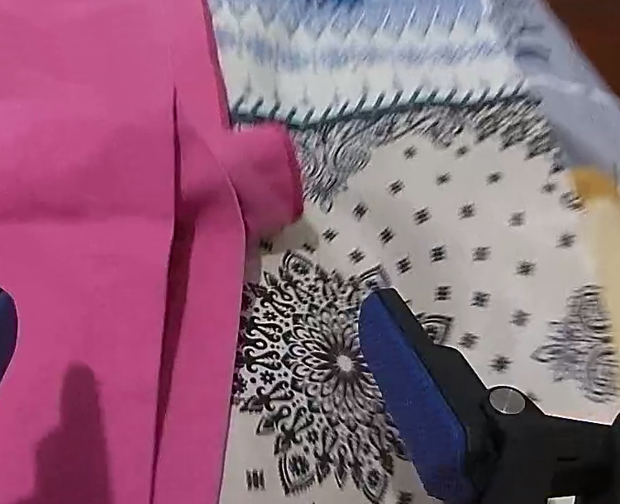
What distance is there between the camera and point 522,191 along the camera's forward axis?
0.217m

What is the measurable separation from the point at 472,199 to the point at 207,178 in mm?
120

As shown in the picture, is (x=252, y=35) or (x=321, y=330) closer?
(x=321, y=330)

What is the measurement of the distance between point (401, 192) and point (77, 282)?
15.0 centimetres

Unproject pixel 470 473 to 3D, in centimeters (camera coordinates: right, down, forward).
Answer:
(2.7, 3.5, 7.2)

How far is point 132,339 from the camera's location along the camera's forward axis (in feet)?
0.473

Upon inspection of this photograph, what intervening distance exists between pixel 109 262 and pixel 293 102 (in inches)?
6.55

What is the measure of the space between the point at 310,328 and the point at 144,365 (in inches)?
2.86

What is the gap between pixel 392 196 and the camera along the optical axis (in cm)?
23.9

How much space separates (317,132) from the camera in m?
0.274

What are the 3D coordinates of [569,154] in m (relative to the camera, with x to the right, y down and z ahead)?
(0.164, -0.052, 0.285)

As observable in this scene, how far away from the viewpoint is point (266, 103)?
275 millimetres

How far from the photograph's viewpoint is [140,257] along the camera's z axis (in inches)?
6.18

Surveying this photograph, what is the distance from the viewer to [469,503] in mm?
71

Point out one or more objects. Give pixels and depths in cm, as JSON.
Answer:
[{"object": "bed", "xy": [489, 196], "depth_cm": 22.1}]

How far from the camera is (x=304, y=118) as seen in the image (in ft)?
0.923

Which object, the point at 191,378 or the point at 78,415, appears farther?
the point at 191,378

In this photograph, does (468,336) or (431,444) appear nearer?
(431,444)
